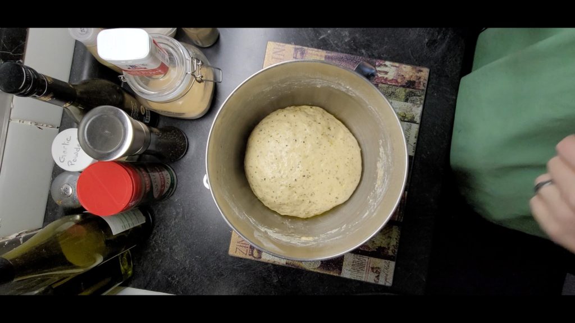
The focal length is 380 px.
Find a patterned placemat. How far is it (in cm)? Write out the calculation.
Position in the image: (410, 115)
Edges: (342, 276), (374, 59)
Span in pixels = √((374 − 342)² + (276 − 59)²) = 219 px
True span ≈ 33.3 cm
Depth = focal length × true span ÷ span in pixels = 380 × 33.3 ÷ 219 = 57.8 cm
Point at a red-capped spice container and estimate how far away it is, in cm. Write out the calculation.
Position in the image: (123, 186)
Edges: (77, 192), (176, 179)
Span in pixels = √((176 − 77)² + (192 − 179)²) = 100 px
True span ≈ 12.4 cm
Depth = focal length × true span ÷ span in pixels = 380 × 12.4 ÷ 100 = 47.1 cm
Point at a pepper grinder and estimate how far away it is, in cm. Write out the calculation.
Position in the image: (127, 136)
Edges: (78, 128), (186, 146)
Span in pixels = √((186 − 78)² + (146 − 128)²) = 109 px
True span ≈ 13.6 cm
Depth = focal length × true span ÷ span in pixels = 380 × 13.6 ÷ 109 = 47.4 cm
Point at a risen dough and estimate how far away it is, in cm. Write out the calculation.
Position in the image: (302, 161)
Edges: (246, 151), (360, 174)
Span in pixels = √((360 − 246)² + (174 − 151)²) = 116 px
True span ≈ 16.0 cm
Depth = focal length × true span ÷ span in pixels = 380 × 16.0 ÷ 116 = 52.4 cm
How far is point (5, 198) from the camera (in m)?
0.526
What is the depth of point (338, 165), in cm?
52.5
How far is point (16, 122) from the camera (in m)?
0.529
